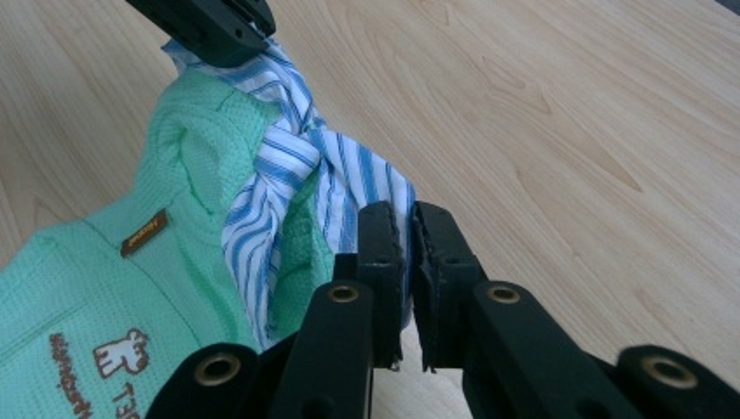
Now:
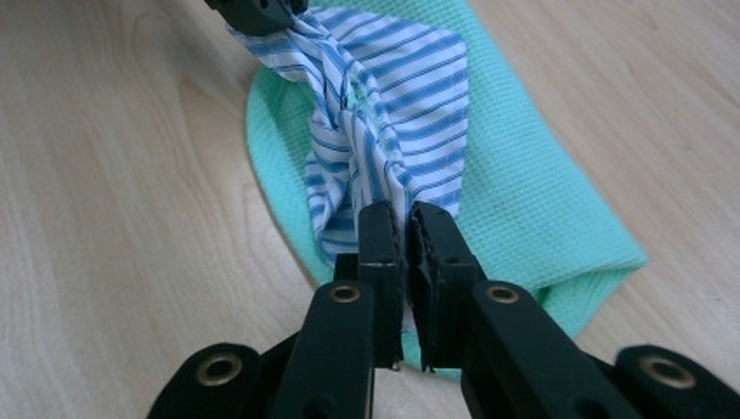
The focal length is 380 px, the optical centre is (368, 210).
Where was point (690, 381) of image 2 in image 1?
on the gripper
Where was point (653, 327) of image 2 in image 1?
out of view
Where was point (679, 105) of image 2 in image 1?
[570, 204]
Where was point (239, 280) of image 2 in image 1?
out of view
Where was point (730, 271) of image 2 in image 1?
hidden
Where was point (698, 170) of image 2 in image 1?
[585, 279]
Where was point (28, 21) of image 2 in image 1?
out of view
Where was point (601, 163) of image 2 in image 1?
hidden
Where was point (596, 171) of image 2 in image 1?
hidden
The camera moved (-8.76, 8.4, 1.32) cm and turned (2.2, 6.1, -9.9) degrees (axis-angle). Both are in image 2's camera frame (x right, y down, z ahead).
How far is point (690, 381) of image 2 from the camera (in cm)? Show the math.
In image 1: it moves with the camera, so can't triangulate
Depth by eye ≈ 5.3 cm
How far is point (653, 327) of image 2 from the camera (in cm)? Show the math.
In image 1: out of view, so can't triangulate
Depth by eye ≈ 15.4 cm
